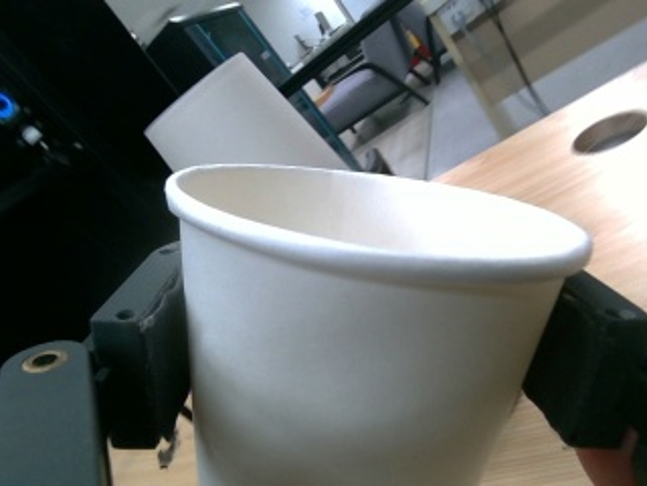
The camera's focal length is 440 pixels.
<question>Is pixel (425, 43) more than 9 m from where the picture was taken?</question>
<answer>Nope.</answer>
<question>How far away does pixel (15, 203) sit from the point where this was shot, in m? Leave out the unit.</question>
<answer>1.12</answer>
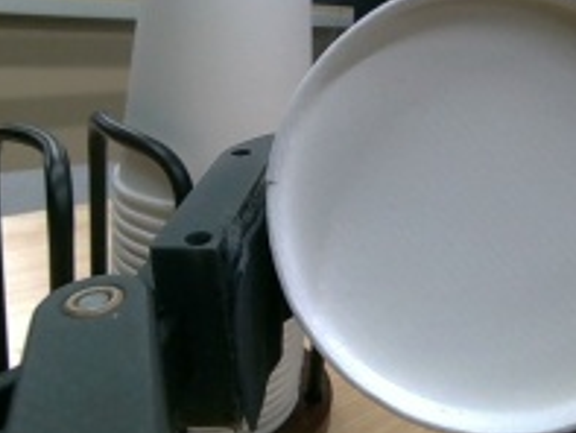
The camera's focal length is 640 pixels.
<question>Is pixel (45, 419) more than 0.14 m from where the picture was taken?</question>
<answer>Nope.</answer>
<question>How far away does pixel (434, 80) sit from the point where this was shot, in m? Leave out the unit.</question>
<answer>0.09</answer>
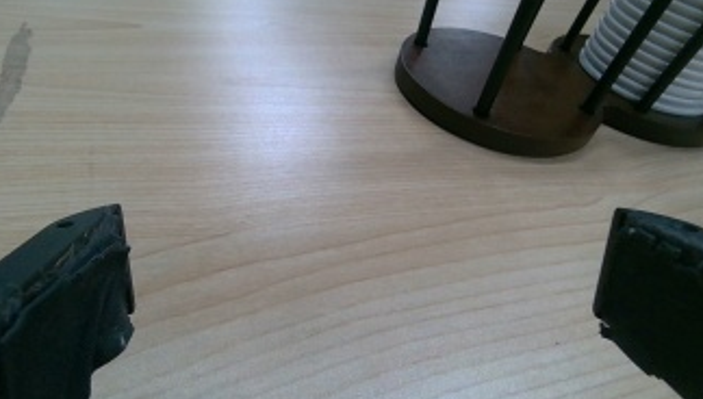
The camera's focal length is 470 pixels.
<question>Is pixel (697, 109) more than 0.1 m from where the picture was taken?</question>
<answer>Yep.</answer>
<question>How far away does pixel (9, 44) sit from the point where this was shot, in m? Leave out the unit.</question>
<answer>0.20</answer>
